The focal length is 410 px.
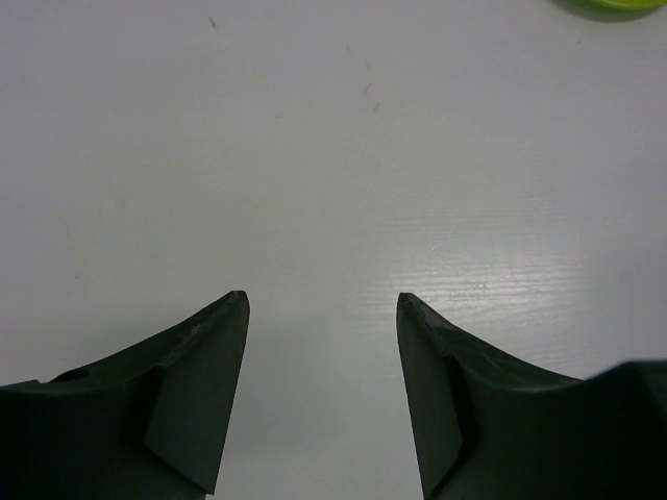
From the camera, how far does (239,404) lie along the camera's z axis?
0.271 m

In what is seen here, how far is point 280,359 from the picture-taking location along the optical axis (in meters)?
0.277

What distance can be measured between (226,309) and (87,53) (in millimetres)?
300

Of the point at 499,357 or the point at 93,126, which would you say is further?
the point at 93,126

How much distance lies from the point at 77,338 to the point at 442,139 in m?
0.296

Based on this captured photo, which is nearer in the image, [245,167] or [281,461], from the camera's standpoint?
[281,461]

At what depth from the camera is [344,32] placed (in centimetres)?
32.1

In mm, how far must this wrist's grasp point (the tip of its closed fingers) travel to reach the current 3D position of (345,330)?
137

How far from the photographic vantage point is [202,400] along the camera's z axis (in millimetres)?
105

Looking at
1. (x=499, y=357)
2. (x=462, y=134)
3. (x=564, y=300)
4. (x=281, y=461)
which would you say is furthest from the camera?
(x=462, y=134)

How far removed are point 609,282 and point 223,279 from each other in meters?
0.275

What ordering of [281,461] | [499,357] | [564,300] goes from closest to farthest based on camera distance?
[499,357] → [281,461] → [564,300]

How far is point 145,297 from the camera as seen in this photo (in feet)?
0.925

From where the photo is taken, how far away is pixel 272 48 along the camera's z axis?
0.317m

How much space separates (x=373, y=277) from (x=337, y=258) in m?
0.029

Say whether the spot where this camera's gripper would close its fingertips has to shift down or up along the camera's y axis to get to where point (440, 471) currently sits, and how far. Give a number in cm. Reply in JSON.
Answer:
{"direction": "down", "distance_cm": 2.9}

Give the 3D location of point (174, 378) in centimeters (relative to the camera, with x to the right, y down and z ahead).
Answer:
(-3.5, 2.7, 8.9)

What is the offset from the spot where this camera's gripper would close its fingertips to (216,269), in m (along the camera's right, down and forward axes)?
(-0.077, -0.007, 0.137)

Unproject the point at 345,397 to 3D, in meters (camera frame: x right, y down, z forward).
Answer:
(0.007, 0.094, 0.274)

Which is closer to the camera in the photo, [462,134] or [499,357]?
[499,357]

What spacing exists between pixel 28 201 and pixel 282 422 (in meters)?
0.239

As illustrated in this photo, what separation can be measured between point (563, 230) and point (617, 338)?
0.274 ft

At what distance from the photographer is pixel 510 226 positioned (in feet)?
0.975

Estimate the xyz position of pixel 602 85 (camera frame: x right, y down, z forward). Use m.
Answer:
(0.212, -0.135, 0.318)

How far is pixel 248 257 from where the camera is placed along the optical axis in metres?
0.288

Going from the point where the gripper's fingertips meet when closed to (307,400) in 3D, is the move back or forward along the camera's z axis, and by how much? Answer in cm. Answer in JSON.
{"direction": "forward", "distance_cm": 12.3}

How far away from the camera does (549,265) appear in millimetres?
293
